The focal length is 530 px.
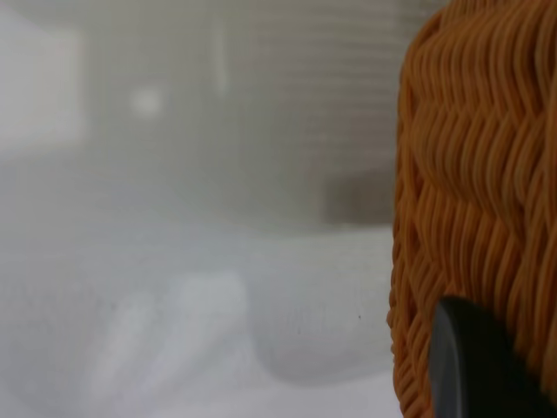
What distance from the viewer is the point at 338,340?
25.2cm

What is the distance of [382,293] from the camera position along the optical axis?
0.252 meters

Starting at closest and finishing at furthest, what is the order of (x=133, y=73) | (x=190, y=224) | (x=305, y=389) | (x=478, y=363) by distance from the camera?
(x=478, y=363)
(x=133, y=73)
(x=190, y=224)
(x=305, y=389)

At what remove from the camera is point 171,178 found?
0.207 metres

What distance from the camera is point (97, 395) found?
22.3 cm

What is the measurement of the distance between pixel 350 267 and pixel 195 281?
7.0 cm

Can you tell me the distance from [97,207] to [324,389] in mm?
137

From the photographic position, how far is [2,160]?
18.8 cm

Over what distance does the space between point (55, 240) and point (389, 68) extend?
0.145 metres

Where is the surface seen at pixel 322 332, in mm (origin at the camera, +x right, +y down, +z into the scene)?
(18, 55, 248)

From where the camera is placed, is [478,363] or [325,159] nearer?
[478,363]

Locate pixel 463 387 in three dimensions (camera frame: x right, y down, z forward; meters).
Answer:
(0.030, 0.029, 0.090)

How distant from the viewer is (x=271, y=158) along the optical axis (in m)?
0.216

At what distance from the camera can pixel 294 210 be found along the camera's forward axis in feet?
0.742

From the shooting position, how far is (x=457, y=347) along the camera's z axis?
103 mm

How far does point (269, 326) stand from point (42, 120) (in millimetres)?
125

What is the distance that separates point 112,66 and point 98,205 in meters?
0.051

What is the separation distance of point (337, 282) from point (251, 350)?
0.161 feet

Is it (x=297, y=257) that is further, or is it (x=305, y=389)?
(x=305, y=389)

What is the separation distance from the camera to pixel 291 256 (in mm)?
232

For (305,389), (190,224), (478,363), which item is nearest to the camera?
(478,363)

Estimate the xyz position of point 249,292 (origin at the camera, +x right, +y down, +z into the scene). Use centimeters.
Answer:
(-1.5, 3.3, 23.1)
